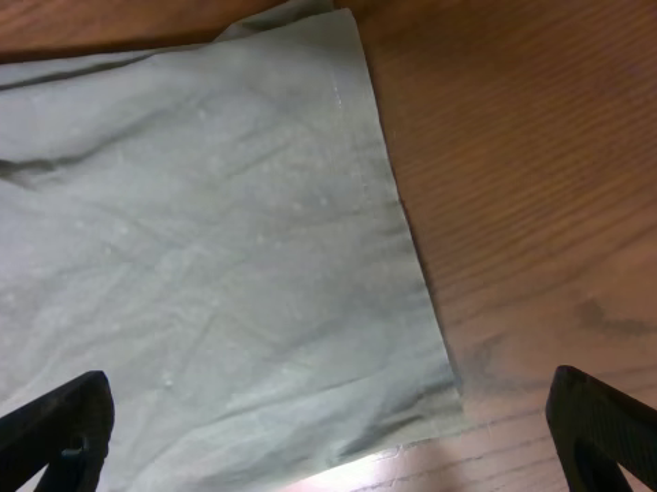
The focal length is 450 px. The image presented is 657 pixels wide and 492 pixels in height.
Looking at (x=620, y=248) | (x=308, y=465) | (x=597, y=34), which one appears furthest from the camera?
(x=308, y=465)

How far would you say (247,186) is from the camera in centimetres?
24.2

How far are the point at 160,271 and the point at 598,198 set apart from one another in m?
0.248

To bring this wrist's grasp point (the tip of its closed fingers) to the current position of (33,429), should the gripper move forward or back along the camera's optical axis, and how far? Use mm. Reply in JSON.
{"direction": "back", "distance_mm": 22}

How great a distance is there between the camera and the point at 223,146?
9.36 inches

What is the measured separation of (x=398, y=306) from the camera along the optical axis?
0.842 feet

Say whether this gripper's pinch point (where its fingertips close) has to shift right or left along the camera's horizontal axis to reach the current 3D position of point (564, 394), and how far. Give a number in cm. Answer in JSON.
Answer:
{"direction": "right", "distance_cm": 4.7}

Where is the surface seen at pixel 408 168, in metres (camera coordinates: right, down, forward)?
(0.043, -0.042, 0.241)

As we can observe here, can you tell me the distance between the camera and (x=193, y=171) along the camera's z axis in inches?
9.46

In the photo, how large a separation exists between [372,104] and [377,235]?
0.231 ft

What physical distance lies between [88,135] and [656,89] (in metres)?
0.303

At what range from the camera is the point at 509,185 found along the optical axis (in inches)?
9.56

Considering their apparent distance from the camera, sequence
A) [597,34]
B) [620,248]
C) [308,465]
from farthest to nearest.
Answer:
[308,465] → [620,248] → [597,34]

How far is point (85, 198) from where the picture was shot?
243mm

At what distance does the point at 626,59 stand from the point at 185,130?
234mm

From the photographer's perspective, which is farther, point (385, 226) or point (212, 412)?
point (212, 412)

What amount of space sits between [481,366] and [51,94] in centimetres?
28.4

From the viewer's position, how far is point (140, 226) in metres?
0.246

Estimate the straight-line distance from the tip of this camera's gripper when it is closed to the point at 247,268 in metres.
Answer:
0.164

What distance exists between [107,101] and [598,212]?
274 millimetres

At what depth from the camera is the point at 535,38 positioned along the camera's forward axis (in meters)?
0.228

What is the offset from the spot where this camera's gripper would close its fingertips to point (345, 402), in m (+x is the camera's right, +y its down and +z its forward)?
(0.011, 0.060, 0.174)

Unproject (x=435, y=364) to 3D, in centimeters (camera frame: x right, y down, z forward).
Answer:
(6.4, 7.0, 26.4)

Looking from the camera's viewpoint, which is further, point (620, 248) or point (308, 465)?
point (308, 465)

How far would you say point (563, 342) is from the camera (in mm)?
262

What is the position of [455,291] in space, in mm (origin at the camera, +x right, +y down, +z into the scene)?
(73, 26, 255)
